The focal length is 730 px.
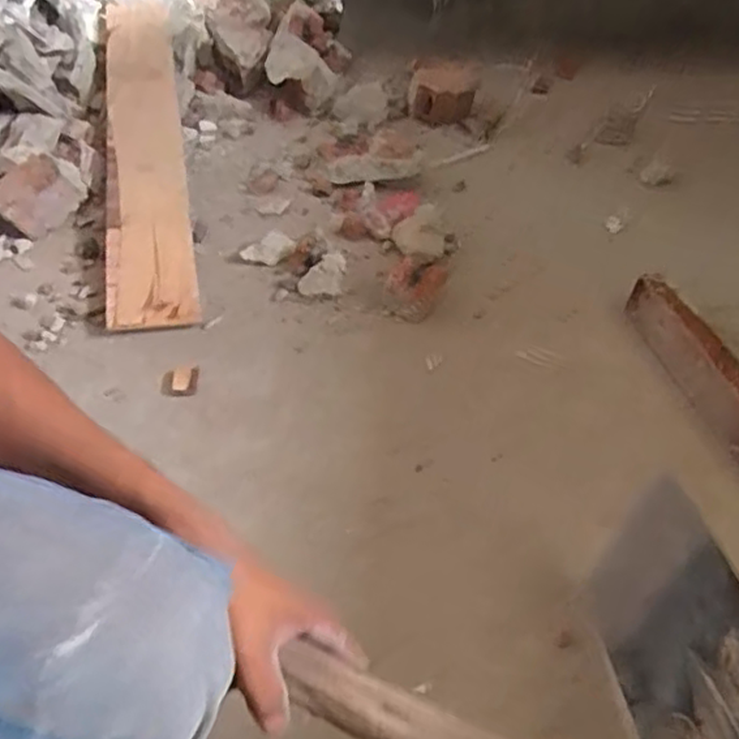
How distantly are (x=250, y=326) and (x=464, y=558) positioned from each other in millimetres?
372

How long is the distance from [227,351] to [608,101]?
854mm

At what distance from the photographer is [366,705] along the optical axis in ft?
1.323

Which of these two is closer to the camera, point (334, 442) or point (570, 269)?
point (334, 442)

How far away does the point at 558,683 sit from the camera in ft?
1.843

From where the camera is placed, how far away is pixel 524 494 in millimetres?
688

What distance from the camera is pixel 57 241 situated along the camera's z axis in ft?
3.099

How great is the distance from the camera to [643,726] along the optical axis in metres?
0.527

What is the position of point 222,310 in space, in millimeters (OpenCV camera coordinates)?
(-171, -68, 863)

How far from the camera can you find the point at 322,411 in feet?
2.456

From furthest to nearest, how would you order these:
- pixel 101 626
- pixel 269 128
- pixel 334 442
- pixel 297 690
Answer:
pixel 269 128 > pixel 334 442 > pixel 297 690 > pixel 101 626

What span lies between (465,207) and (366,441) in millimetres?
469

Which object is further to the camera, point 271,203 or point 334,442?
point 271,203

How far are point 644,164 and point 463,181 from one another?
0.904ft

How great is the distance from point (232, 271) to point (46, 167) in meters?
0.264

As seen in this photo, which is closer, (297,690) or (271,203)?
(297,690)

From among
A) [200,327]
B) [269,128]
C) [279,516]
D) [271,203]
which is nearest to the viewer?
[279,516]

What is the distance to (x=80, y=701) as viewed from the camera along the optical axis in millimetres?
271

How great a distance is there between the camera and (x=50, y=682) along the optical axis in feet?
0.886

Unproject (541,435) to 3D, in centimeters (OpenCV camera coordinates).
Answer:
(17.8, 6.9, 73.7)

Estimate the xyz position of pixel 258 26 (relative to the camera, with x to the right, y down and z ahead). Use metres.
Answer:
(-0.186, -0.579, 1.273)

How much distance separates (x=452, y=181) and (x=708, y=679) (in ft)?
2.541

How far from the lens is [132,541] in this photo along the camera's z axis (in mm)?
317
